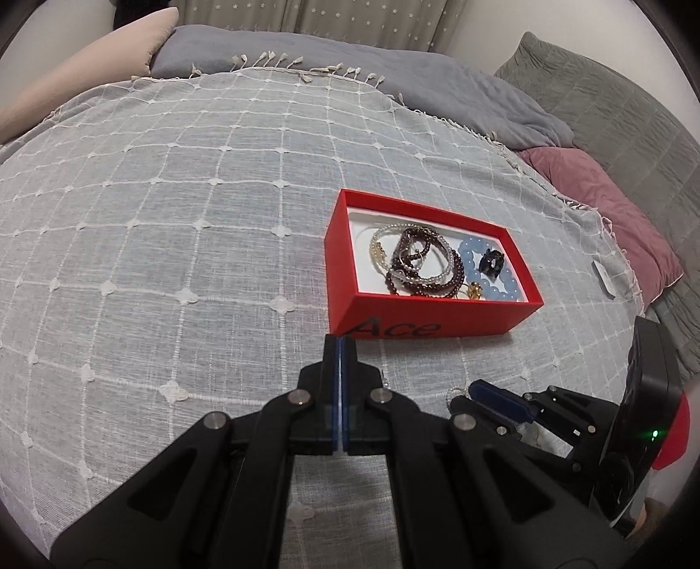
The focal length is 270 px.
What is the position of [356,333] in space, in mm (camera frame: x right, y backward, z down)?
(12, -180, 39)

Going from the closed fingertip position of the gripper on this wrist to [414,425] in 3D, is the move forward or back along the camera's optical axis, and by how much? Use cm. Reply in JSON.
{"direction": "back", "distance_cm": 6.5}

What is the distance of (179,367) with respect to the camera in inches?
5.60

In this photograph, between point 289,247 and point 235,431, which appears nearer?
point 235,431

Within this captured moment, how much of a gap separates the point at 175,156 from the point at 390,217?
262 millimetres

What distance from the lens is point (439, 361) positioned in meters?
0.19

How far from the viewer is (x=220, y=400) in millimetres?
139

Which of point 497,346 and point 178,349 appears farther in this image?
point 497,346

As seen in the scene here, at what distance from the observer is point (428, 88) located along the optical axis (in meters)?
0.66

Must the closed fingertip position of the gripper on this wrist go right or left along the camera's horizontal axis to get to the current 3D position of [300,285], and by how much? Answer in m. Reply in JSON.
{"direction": "left", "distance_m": 0.029}

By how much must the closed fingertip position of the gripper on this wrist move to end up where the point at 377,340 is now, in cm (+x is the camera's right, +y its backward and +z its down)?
(2.9, -6.1, 1.2)

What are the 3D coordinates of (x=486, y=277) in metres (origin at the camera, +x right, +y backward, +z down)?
(0.127, -0.207, 0.001)

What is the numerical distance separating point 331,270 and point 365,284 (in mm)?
33

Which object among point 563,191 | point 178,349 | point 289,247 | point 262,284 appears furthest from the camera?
point 563,191

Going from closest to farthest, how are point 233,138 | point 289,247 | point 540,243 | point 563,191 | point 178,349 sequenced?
point 178,349 < point 289,247 < point 233,138 < point 540,243 < point 563,191

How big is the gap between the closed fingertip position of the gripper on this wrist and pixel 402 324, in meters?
0.06

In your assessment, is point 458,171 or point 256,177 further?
point 458,171

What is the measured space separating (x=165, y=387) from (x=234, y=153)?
0.867 feet

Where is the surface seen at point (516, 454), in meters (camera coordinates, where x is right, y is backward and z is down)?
(0.047, -0.048, 0.047)

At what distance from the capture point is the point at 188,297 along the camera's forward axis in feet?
0.56

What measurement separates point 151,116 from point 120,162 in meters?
0.15

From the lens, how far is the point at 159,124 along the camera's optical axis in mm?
296

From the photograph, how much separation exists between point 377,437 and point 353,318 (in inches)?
3.77

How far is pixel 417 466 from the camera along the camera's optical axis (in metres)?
0.05

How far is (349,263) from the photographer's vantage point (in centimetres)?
15.4

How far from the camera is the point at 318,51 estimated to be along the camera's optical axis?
55.2 cm

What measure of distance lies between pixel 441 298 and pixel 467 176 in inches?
13.36
